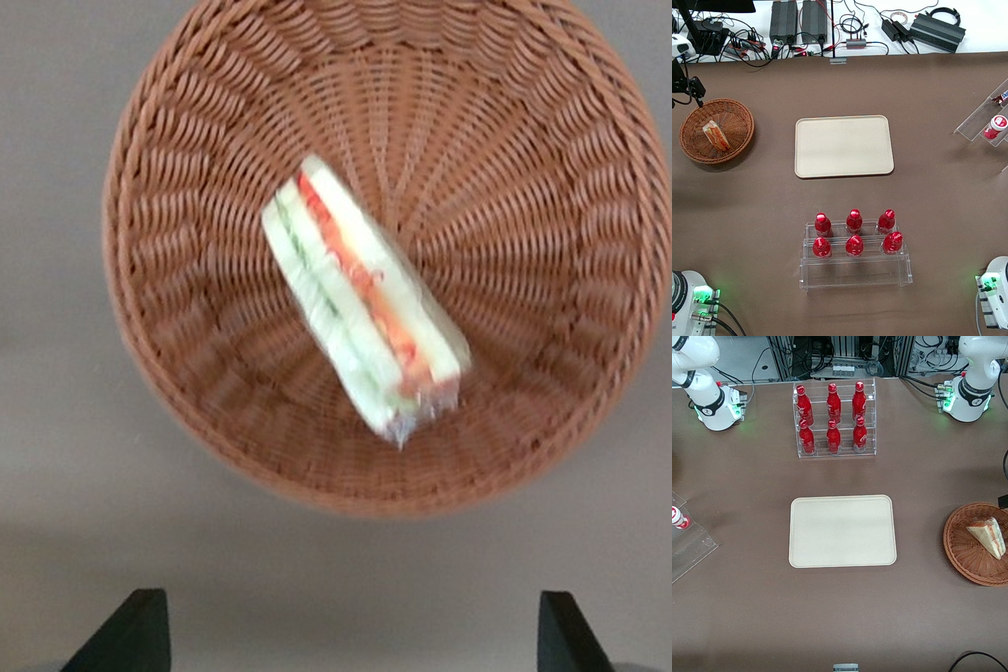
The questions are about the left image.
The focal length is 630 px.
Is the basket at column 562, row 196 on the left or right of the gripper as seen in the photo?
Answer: right
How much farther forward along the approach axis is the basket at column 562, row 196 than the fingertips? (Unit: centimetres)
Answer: 21.6 centimetres
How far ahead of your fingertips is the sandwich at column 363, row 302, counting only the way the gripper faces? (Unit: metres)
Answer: 0.143 metres
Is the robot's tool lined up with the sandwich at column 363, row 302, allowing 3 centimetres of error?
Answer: no
